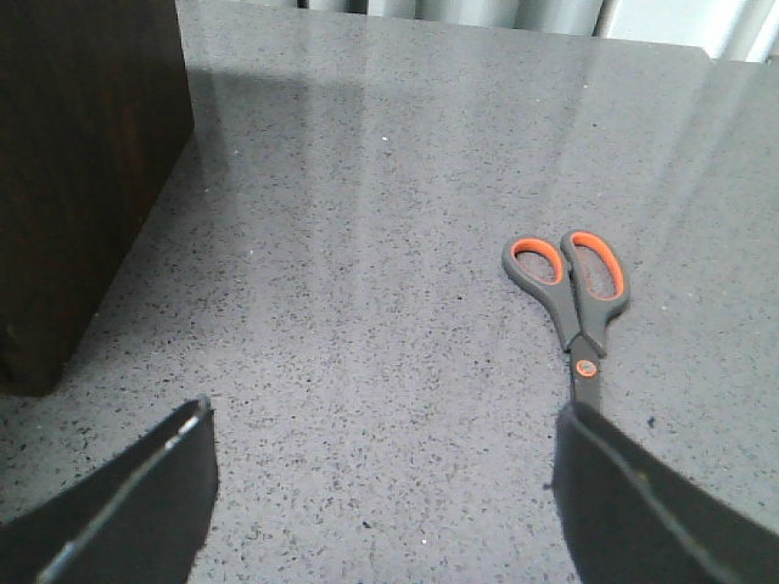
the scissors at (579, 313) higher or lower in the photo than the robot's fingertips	higher
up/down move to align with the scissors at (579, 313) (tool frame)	3 inches down
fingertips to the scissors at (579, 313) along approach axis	9 inches
